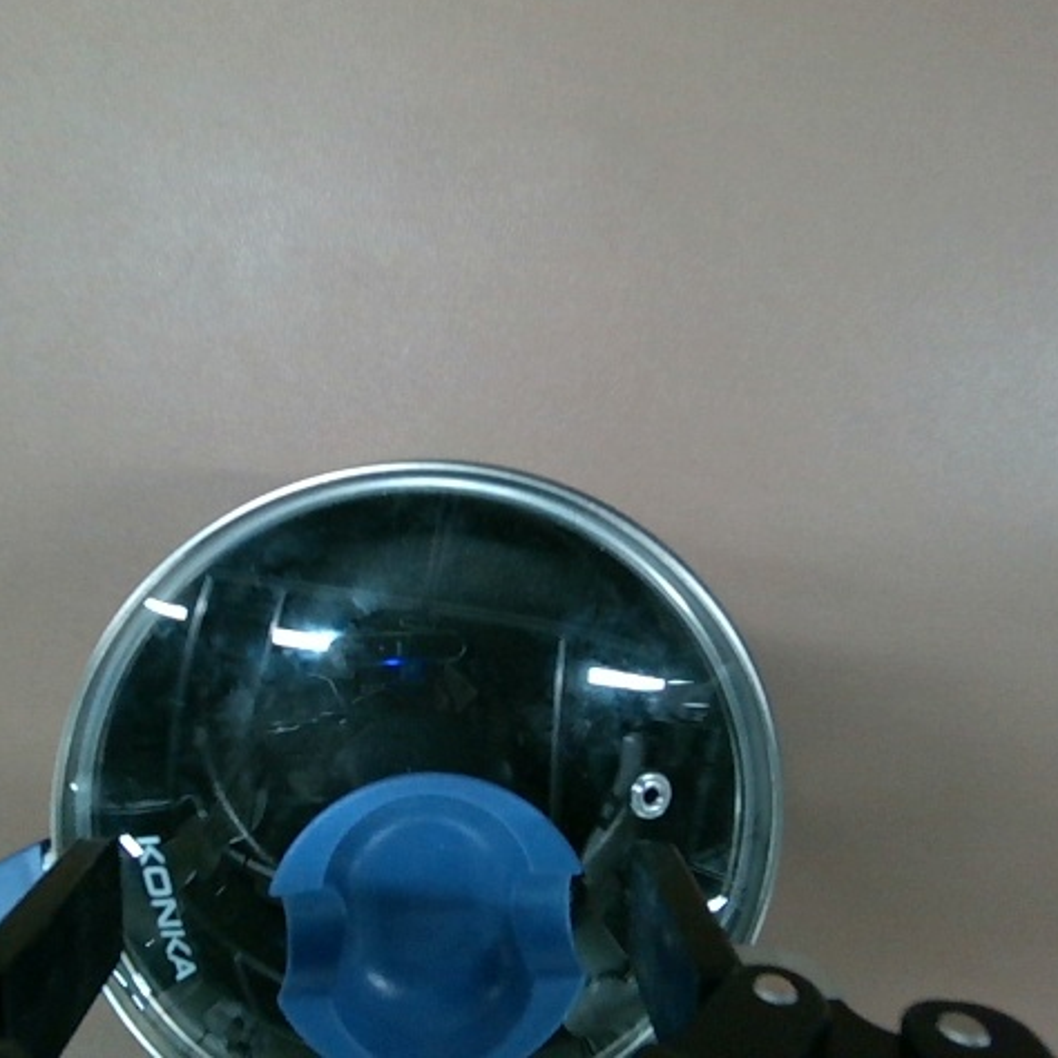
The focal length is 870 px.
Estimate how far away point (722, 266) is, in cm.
28.0
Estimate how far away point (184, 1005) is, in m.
0.194
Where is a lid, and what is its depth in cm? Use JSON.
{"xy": [389, 621], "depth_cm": 19.7}
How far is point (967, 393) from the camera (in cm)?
28.9
